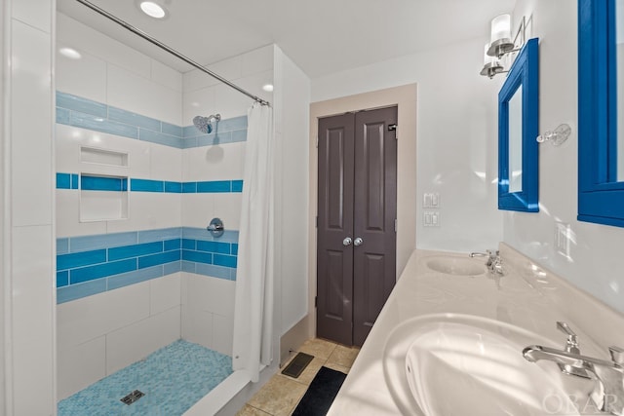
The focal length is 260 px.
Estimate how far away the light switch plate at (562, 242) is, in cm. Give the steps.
Edges: (563, 223), (562, 255)
Real size ≈ 11.0 cm
Apparent size = √((563 - 562)² + (255 - 223)²) = 32 px
Distance = focal length × real size / apparent size = 260 × 11.0 / 32 = 89.4 cm
